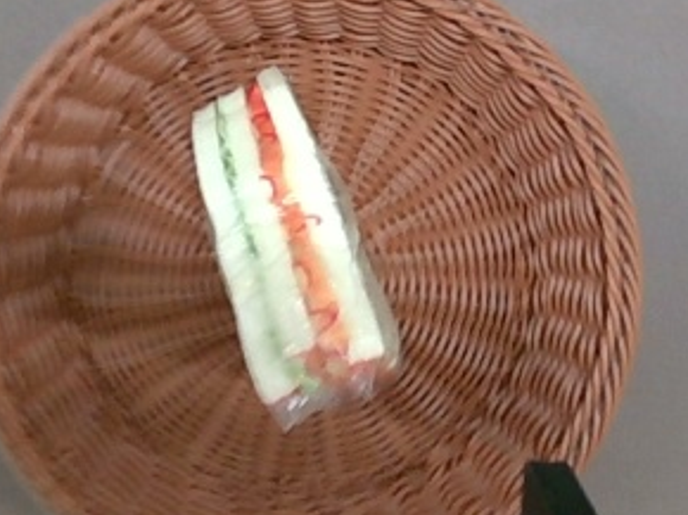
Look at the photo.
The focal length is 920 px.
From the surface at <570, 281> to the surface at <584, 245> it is 2.1 cm.
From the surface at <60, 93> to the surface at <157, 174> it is 6.3 cm.
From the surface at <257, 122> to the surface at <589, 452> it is 20.1 cm.
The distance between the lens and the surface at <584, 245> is 40.7 cm.
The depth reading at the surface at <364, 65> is 42.0 cm.
